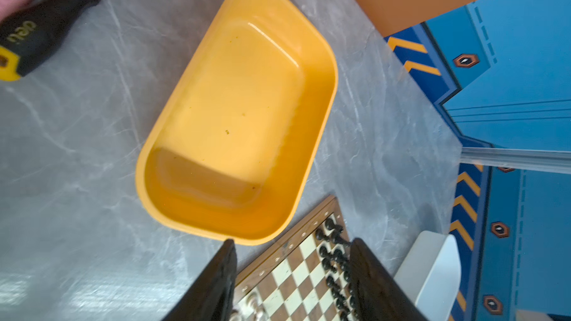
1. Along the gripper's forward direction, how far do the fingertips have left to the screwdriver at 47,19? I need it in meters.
About 0.122 meters.
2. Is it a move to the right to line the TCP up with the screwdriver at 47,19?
No.
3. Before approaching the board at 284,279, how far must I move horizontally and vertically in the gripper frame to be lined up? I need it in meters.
0.012 meters left, then 0.220 meters down.
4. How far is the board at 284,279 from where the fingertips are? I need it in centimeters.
About 25.0 centimeters.
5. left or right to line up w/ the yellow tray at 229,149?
Left.
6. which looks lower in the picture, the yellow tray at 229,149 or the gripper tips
The gripper tips.
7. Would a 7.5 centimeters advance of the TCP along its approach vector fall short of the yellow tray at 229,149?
Yes.
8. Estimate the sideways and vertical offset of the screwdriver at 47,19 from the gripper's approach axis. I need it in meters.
0.188 meters left, then 0.086 meters up.
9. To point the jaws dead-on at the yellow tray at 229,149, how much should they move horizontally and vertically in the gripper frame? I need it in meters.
0.078 meters left, then 0.051 meters down.
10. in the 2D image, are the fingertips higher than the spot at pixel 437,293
Yes.
